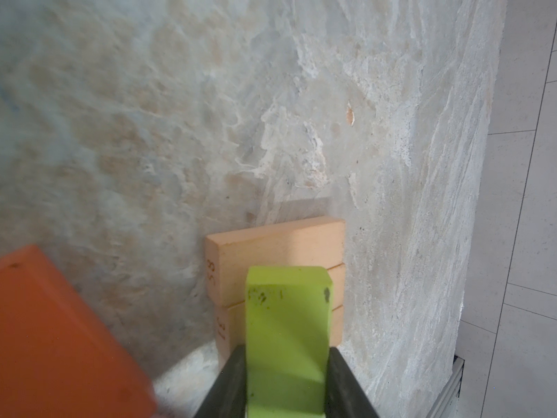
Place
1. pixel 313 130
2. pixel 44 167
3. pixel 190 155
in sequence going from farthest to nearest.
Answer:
pixel 313 130
pixel 190 155
pixel 44 167

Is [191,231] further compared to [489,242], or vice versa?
[489,242]

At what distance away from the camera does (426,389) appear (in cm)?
33.0

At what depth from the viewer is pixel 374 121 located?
0.161 meters

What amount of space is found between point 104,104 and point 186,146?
0.081 feet

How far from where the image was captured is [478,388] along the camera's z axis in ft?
1.487

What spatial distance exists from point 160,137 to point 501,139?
520mm

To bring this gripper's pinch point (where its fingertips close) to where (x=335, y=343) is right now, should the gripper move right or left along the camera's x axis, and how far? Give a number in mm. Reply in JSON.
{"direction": "right", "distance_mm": 34}

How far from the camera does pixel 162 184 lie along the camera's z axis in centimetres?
8.3

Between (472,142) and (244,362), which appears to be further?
(472,142)

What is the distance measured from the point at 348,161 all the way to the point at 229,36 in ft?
0.296

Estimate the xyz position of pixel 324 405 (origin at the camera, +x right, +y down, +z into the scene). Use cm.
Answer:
(1.7, 6.5, 7.9)

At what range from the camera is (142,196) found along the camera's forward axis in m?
0.080

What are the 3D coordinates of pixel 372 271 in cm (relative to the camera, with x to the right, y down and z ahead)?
(7.6, 4.8, 18.4)

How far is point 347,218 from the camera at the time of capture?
15.5cm

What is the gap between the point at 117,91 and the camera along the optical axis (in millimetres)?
73

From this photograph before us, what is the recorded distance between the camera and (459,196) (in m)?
0.303

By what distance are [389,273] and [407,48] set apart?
0.166 meters

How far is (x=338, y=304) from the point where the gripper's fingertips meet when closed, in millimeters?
56

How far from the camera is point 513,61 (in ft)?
1.208

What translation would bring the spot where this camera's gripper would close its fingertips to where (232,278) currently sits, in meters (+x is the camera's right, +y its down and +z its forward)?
(-0.018, -0.031, -0.003)

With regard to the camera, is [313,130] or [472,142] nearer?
[313,130]

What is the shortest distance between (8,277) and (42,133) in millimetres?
35

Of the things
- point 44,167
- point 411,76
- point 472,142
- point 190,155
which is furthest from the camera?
point 472,142

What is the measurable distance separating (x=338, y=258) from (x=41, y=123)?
12.7 cm

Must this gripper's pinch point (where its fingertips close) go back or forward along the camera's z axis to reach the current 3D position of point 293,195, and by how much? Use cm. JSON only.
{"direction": "forward", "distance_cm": 3.1}

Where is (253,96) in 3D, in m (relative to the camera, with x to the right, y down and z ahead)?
(-0.010, -0.044, 0.102)
